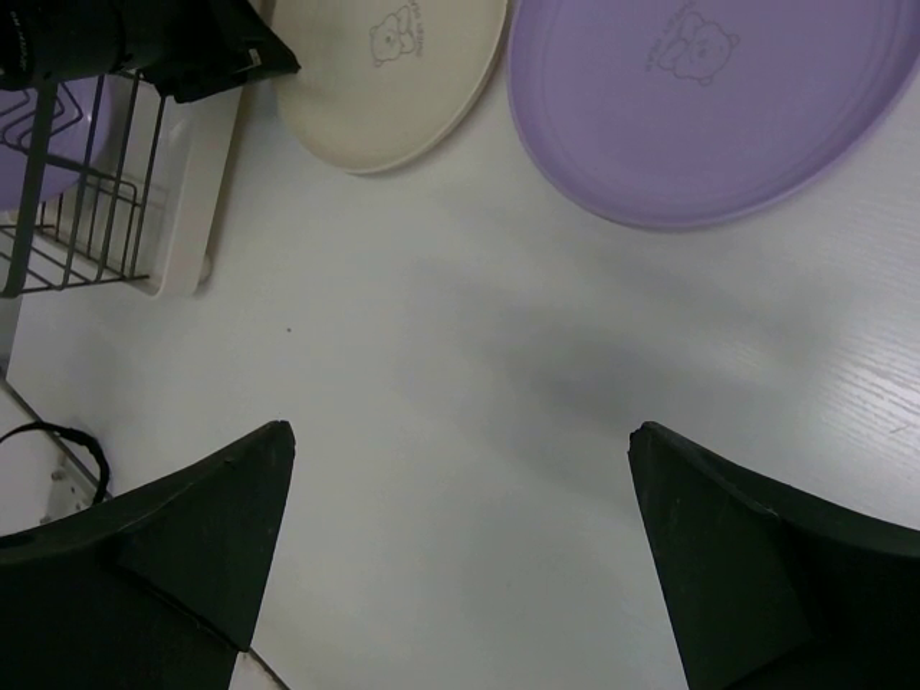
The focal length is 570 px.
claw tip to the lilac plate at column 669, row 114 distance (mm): 236
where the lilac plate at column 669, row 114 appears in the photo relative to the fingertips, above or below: above
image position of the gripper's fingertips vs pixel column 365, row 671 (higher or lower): higher
